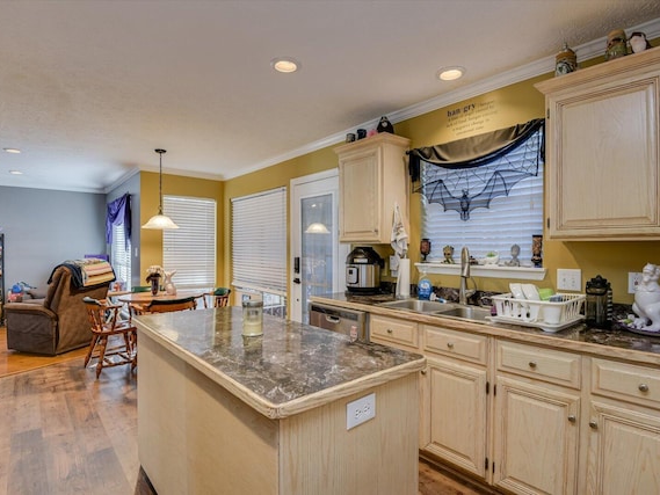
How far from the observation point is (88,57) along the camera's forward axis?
7.47 feet

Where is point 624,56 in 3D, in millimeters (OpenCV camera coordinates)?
(1409, -916, 1829)

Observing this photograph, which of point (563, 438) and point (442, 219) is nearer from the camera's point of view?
point (563, 438)

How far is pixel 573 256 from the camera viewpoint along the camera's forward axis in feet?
7.35

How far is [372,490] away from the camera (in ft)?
4.11

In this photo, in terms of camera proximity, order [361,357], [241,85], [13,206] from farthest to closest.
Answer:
[13,206] → [241,85] → [361,357]

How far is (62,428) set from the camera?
283 centimetres

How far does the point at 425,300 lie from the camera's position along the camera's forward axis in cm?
288

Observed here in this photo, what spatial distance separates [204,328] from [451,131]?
88.7 inches

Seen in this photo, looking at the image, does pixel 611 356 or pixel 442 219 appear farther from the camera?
pixel 442 219

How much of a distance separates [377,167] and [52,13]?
2162 millimetres

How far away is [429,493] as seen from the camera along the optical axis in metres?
2.10

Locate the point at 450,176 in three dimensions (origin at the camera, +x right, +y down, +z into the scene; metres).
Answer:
(0.92, -0.54, 2.92)

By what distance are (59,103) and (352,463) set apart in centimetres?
340

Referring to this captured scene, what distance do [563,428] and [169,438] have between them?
1824 millimetres

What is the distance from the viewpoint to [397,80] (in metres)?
2.64

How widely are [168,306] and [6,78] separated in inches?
87.3

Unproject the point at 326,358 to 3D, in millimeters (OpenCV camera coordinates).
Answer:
(-13, 407, 1384)

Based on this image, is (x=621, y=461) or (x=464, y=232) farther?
(x=464, y=232)

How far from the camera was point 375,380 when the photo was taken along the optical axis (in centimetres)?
119

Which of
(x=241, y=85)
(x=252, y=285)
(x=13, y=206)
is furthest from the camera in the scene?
(x=13, y=206)

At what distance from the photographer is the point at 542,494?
1834 millimetres

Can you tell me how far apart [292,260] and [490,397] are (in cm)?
291
